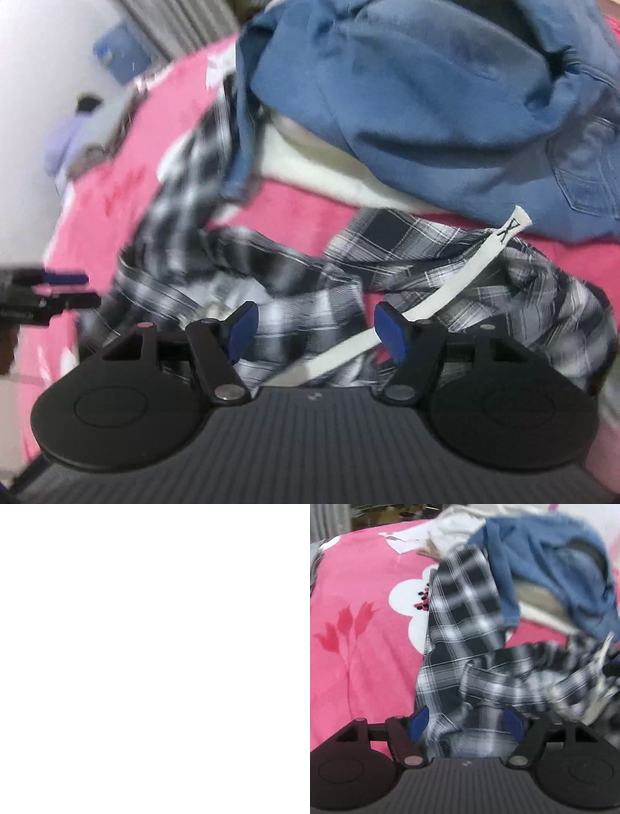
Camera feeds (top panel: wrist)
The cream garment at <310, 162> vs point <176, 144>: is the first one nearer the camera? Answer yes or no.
Yes.
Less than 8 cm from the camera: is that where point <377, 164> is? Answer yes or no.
No.
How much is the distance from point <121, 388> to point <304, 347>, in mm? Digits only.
128
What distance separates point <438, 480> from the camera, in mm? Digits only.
35
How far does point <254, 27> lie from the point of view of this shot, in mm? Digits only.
219
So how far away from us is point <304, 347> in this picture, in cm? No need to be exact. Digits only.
17
